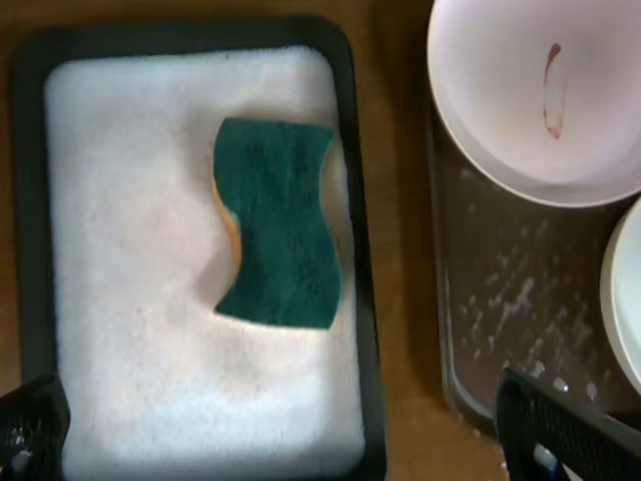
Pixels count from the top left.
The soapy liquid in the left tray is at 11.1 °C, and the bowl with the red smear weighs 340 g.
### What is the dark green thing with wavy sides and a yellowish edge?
A kitchen sponge

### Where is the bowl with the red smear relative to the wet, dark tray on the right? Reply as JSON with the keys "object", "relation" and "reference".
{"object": "bowl with the red smear", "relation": "on", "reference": "wet dark tray"}

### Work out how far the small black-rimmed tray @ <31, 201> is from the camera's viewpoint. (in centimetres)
24.1 centimetres

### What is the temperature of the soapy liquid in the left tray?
The soapy liquid in the left tray is at 11.1 °C.

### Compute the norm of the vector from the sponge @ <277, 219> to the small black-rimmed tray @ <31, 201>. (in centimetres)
14.6 centimetres

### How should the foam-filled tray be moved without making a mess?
Keep it level and move it slowly so the suds don't spill over the rim.

